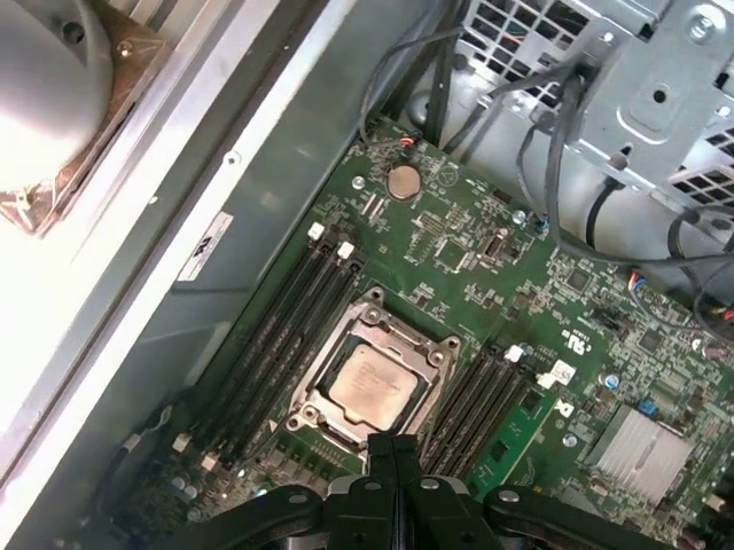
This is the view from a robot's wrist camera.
* **direct distance the spot at <541, 366>–the cpu cover near <345, 345> (centimetres):** 12.1
* **lens-to-spot at <284, 41> distance (centimetres):** 13.2
* **camera depth of the cpu cover near <345, 345> (centimetres):** 27.5
* **closest to lens, the spot at <392, 494> or the spot at <729, 332>:** spot at <392, 494>
